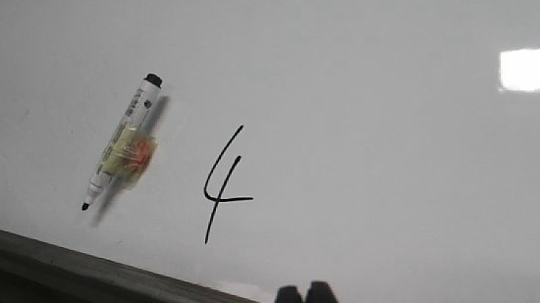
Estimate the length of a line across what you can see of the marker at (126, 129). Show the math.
Real span ≈ 12.2 cm
Edges: (95, 198), (153, 74)
Span in pixels = √((153 - 95)² + (198 - 74)²) = 137 px
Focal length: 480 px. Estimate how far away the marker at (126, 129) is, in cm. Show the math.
Distance = focal length × real span / span in pixels = 480 × 12.2 / 137 = 42.7 cm
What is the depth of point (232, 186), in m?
0.372
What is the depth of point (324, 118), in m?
0.348
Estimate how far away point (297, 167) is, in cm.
34.7
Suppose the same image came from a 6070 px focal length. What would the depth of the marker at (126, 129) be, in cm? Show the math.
Distance = focal length × real span / span in pixels = 6070 × 12.2 / 137 = 540.5 cm
